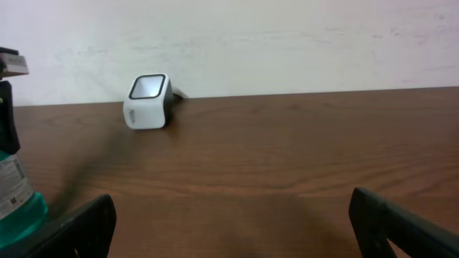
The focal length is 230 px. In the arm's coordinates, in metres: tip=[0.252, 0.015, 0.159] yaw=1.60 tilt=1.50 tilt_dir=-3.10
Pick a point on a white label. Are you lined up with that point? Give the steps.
White label: pixel (16, 189)
Going straight down, the gripper lands: below the image
Offset right in the image ~ -0.253 m
Offset up in the image ~ 0.130 m
Image right, in the arm's axes = (cos(yaw), sin(yaw)) = (cos(1.60), sin(1.60)) = (-0.029, 1.000)
Image up, in the arm's axes = (-sin(yaw), cos(yaw)) = (-1.000, -0.029)
Move = offset right * image right + offset up * image up = -0.253 * (-0.029, 1.000) + 0.130 * (-1.000, -0.029) = (-0.123, -0.257) m
Target = tip + move = (0.252, 0.015) + (-0.123, -0.257) = (0.129, -0.242) m
Distance to move = sqrt((-0.123)**2 + (-0.257)**2) = 0.285 m
Lined up (within 0.02 m)? 0.285 >= 0.02, so no
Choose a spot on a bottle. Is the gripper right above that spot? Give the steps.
Bottle: pixel (23, 204)
Going straight down, the gripper lands: below the image
Offset right in the image ~ -0.253 m
Offset up in the image ~ 0.127 m
Image right, in the arm's axes = (cos(yaw), sin(yaw)) = (cos(1.60), sin(1.60)) = (-0.029, 1.000)
Image up, in the arm's axes = (-sin(yaw), cos(yaw)) = (-1.000, -0.029)
Move = offset right * image right + offset up * image up = -0.253 * (-0.029, 1.000) + 0.127 * (-1.000, -0.029) = (-0.120, -0.257) m
Target = tip + move = (0.252, 0.015) + (-0.120, -0.257) = (0.132, -0.242) m
Distance to move = sqrt((-0.120)**2 + (-0.257)**2) = 0.284 m
Lined up (within 0.02 m)? 0.284 >= 0.02, so no
